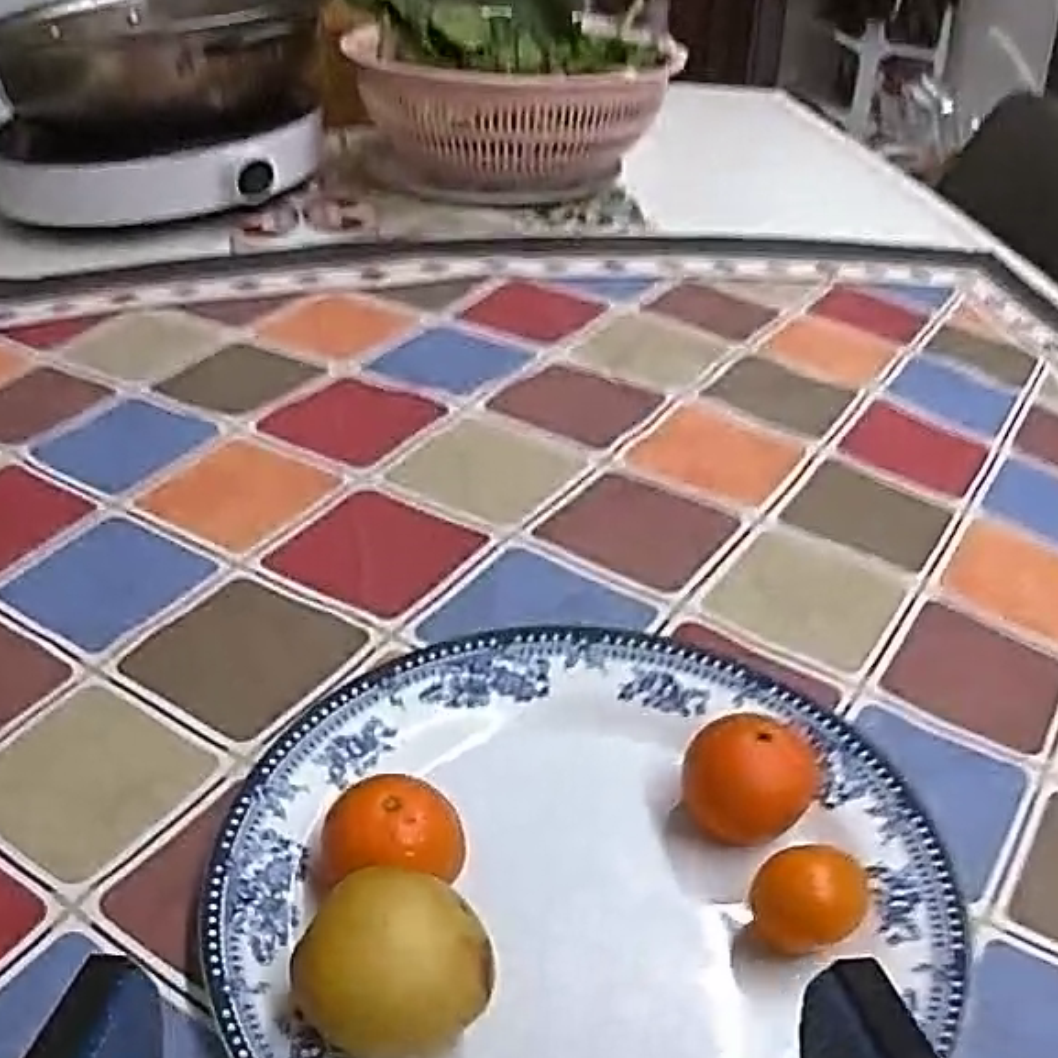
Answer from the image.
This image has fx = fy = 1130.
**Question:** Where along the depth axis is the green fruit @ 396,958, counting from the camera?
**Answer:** The depth is 10.2 in.

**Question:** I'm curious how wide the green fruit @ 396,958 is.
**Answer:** 1.9 in wide.

